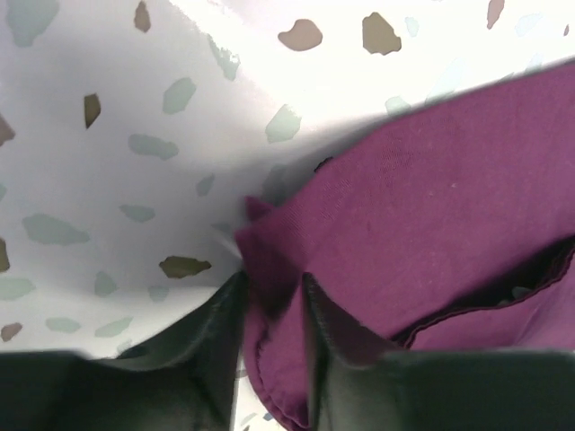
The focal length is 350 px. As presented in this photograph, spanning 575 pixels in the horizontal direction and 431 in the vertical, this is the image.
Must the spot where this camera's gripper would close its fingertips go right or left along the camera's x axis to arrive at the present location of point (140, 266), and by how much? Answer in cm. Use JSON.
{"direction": "left", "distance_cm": 4.6}

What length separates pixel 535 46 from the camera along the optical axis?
150 millimetres

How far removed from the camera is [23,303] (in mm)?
112

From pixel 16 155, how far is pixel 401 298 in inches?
8.01

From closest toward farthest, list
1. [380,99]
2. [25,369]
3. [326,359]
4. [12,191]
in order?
[25,369]
[326,359]
[12,191]
[380,99]

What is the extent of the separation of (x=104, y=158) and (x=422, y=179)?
0.130m

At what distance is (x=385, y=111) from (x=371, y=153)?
17 mm

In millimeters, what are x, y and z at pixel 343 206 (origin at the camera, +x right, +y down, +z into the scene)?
(21, -5, 145)

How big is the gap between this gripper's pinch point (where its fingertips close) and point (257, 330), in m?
0.034

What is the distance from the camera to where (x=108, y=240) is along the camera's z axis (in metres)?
0.113

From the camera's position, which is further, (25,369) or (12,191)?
(12,191)

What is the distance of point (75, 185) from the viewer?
3.90 inches

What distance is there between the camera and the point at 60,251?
10.8cm

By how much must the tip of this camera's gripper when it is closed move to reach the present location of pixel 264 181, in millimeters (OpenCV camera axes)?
(-2, -38, -20)

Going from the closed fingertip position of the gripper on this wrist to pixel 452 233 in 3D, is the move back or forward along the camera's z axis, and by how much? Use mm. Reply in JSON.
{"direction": "forward", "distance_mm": 54}

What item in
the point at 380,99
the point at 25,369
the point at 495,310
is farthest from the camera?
the point at 495,310

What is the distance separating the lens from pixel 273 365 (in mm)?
189

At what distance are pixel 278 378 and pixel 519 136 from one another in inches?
7.23

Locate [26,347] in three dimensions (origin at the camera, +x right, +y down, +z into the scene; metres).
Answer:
(-0.095, 0.046, 0.123)

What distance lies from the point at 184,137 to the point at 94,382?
81 millimetres

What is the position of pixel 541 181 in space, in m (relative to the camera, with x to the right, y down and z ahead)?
(0.156, -0.023, 0.218)

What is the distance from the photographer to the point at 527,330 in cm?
29.7

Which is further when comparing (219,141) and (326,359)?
(219,141)

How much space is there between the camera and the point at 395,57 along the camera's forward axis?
0.400 feet

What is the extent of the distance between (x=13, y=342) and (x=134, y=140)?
0.278 feet

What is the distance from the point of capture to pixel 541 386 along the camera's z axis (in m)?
0.032

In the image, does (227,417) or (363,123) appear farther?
(363,123)
